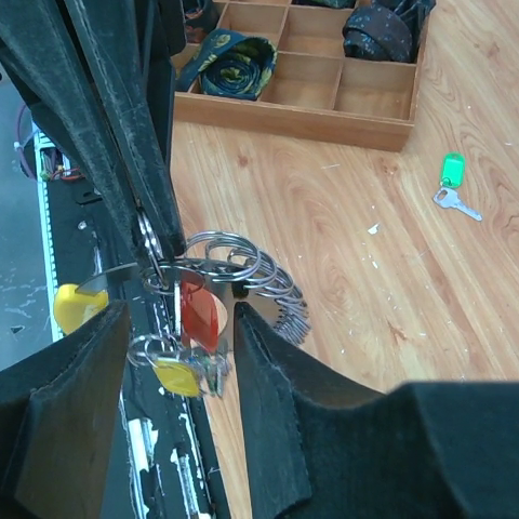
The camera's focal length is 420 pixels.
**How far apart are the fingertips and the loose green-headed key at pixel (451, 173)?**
44.9 cm

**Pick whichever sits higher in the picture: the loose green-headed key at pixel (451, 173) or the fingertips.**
the loose green-headed key at pixel (451, 173)

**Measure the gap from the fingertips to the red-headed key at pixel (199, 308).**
2.7 cm

